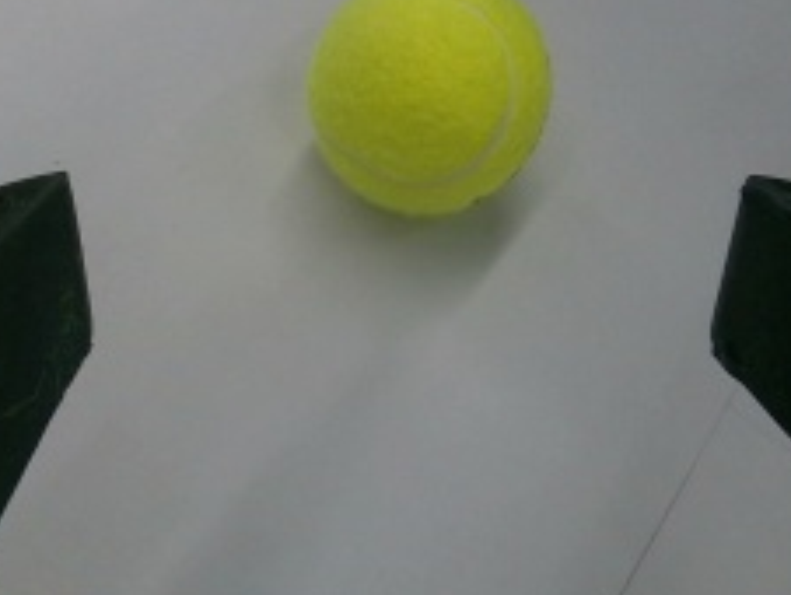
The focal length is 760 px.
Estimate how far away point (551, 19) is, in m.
0.29
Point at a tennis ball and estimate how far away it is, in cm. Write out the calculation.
Location: (428, 78)
Opposite edges: (316, 122), (546, 59)
Span in the image = √((546 − 316)² + (122 − 59)²) = 238 px
Actual span ≈ 6.1 cm
Depth = focal length × actual span ÷ span in the image = 760 × 6.1 ÷ 238 = 19.5 cm
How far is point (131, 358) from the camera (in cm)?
19.0
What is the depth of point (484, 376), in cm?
20.2
